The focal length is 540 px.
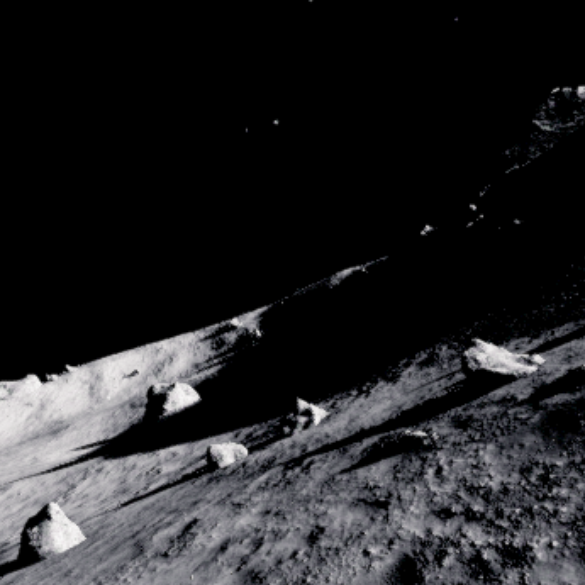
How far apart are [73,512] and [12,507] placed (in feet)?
33.1

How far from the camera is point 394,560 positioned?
19.4ft

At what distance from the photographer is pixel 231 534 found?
9089mm

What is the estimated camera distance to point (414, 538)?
20.5ft

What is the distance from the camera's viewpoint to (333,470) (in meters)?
10.7

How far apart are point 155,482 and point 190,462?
369 cm

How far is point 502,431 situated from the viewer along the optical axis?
28.7ft

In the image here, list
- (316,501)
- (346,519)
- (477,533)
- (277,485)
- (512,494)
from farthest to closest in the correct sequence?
(277,485) → (316,501) → (346,519) → (512,494) → (477,533)

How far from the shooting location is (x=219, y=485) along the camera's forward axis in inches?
545

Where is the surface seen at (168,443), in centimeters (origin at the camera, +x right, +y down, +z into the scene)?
(-827, 1034, 3494)

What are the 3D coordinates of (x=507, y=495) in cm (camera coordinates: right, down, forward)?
(266, 256, 646)

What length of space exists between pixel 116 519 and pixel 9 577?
3.35 m

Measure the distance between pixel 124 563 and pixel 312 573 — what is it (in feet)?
16.3

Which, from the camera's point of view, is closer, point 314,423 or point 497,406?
point 497,406

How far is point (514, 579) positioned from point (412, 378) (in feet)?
51.2

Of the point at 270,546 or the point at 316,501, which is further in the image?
the point at 316,501

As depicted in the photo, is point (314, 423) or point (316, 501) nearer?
point (316, 501)

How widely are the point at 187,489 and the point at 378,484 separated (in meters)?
8.73

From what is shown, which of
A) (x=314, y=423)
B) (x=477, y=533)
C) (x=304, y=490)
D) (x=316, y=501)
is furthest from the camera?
(x=314, y=423)

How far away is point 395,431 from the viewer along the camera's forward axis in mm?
11961

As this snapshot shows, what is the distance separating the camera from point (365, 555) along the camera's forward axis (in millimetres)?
6277

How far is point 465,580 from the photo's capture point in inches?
197

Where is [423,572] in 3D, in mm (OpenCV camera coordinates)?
(1395, 3017, 5436)
